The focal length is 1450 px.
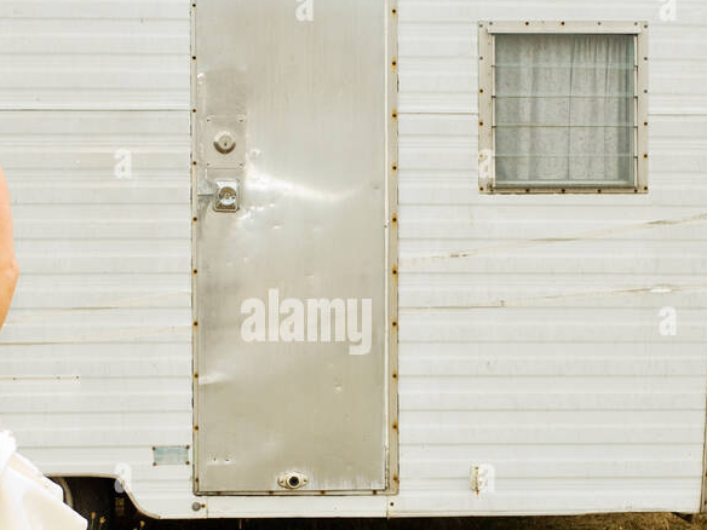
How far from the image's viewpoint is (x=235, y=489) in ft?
19.3

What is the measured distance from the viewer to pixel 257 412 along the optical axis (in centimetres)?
591

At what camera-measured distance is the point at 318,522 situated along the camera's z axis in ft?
23.8

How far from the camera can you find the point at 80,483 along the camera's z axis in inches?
241

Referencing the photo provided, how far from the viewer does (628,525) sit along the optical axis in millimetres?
7549

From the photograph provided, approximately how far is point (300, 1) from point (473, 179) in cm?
101

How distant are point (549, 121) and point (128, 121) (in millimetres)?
1737

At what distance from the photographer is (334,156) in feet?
19.7

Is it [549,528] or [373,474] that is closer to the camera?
[373,474]

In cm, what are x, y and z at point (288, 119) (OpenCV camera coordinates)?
(-27, -59, 600)

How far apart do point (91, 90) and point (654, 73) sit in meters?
2.32

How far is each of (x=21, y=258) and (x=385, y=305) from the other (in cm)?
151

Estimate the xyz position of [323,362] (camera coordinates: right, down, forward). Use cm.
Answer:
(-12, 40, 594)

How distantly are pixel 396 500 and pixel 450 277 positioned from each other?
949mm

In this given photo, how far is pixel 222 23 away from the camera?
602 centimetres

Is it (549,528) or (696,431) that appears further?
(549,528)

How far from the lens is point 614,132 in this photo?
20.2 feet

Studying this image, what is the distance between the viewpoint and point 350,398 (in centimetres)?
595

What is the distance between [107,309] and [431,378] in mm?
1367

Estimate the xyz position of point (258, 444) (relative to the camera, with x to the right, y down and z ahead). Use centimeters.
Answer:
(-39, 73, 590)

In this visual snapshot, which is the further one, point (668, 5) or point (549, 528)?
point (549, 528)
